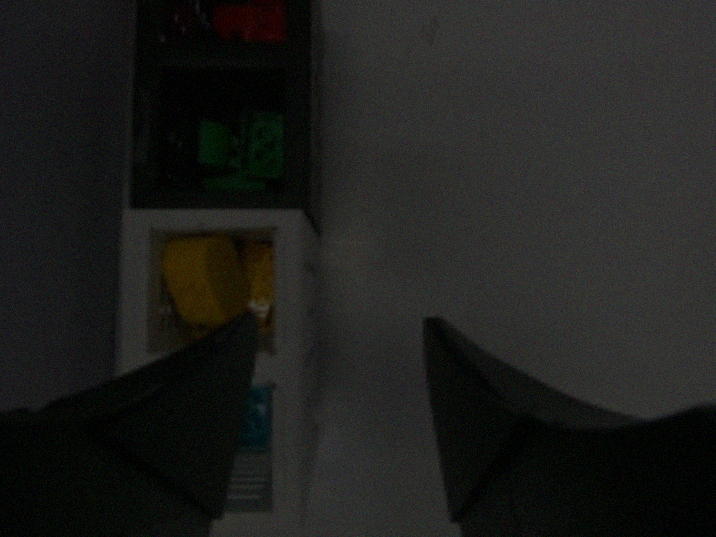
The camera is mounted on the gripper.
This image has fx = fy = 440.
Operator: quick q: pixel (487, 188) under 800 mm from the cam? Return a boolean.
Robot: true
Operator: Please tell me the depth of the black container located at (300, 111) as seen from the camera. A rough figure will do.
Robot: 262 mm
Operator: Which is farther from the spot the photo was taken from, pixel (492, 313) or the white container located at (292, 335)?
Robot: pixel (492, 313)
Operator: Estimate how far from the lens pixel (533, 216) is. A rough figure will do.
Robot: 395 mm
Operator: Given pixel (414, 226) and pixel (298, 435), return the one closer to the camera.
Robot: pixel (298, 435)
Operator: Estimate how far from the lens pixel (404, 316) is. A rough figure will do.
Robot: 389 mm
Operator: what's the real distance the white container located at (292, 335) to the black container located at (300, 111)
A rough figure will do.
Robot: 133 mm
